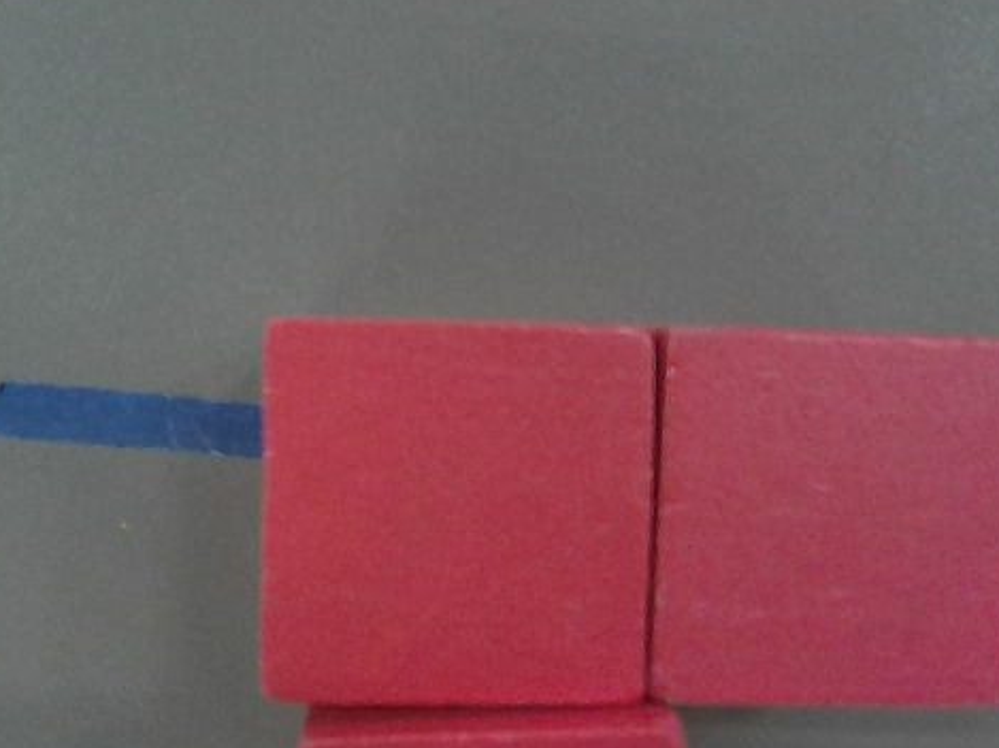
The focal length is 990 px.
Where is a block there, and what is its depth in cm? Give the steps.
Location: (848, 503)
Edges: (839, 704), (851, 335)
Apparent size = sqrt((851 - 839)^2 + (704 - 335)^2) = 369 px
Physical size ≈ 4.9 cm
Depth = focal length * physical size / apparent size = 990 * 4.9 / 369 = 13.1 cm
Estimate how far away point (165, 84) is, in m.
0.17
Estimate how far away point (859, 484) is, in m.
0.13
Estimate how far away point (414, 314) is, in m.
0.18
